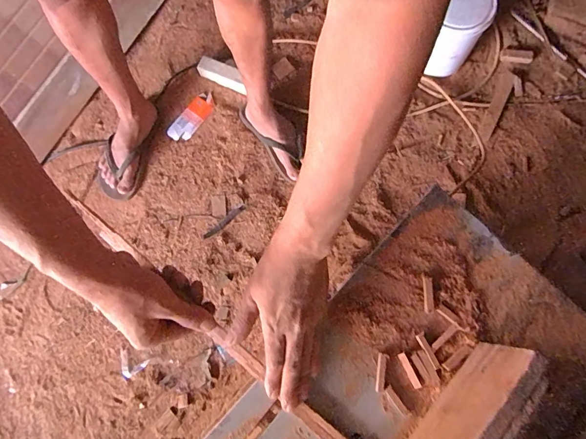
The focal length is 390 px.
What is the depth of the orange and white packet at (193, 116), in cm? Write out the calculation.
Edge pixels: (211, 94), (173, 139)
Real span ≈ 16.1 cm
Span in the image = √((211 - 173)² + (139 - 94)²) = 59 px
Distance = focal length × real span / span in the image = 390 × 16.1 / 59 = 106.4 cm
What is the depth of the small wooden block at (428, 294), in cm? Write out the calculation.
Edge pixels: (427, 275), (429, 313)
Real span ≈ 4.3 cm
Span in the image = √((429 - 427)² + (313 - 275)²) = 38 px
Distance = focal length × real span / span in the image = 390 × 4.3 / 38 = 44.1 cm
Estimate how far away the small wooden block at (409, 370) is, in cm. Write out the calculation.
Edge pixels: (400, 353), (419, 389)
Real span ≈ 4.5 cm
Span in the image = √((419 - 400)² + (389 - 353)²) = 41 px
Distance = focal length × real span / span in the image = 390 × 4.5 / 41 = 42.8 cm
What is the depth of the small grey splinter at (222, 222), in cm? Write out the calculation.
Edge pixels: (204, 239), (244, 204)
Real span ≈ 13.3 cm
Span in the image = √((244 - 204)² + (239 - 204)²) = 53 px
Distance = focal length × real span / span in the image = 390 × 13.3 / 53 = 97.9 cm
